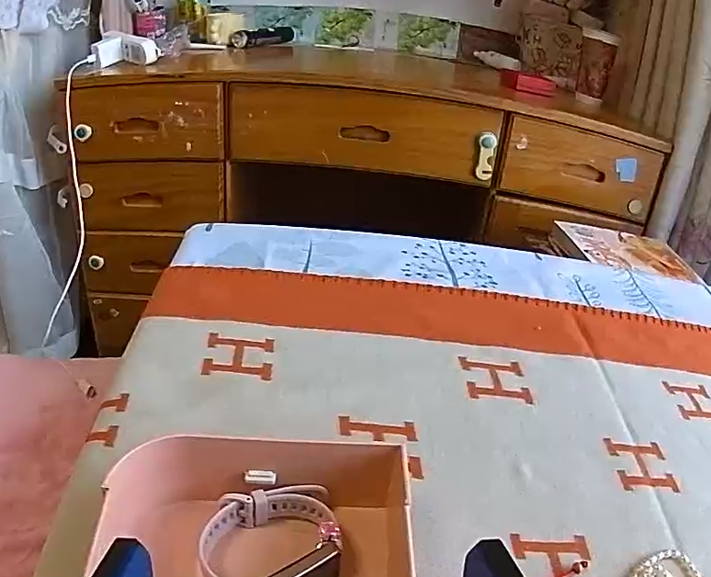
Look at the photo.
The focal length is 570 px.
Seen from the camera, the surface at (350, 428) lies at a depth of 32.1 cm.
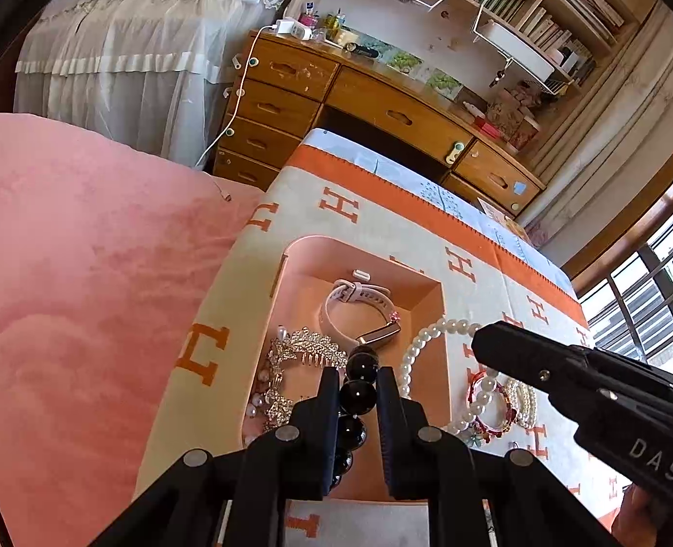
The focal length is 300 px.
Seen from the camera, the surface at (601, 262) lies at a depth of 72.3 cm.
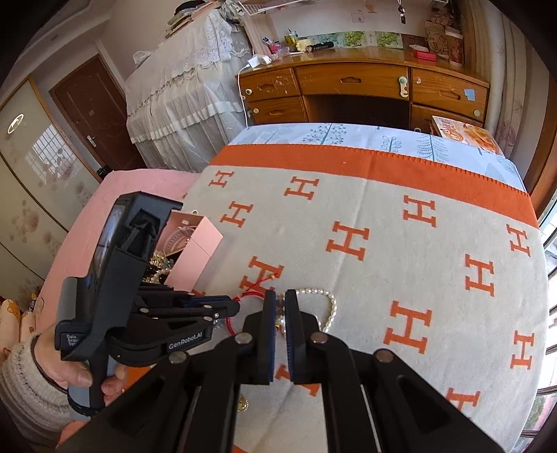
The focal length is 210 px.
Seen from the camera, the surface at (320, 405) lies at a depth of 15.1 cm.
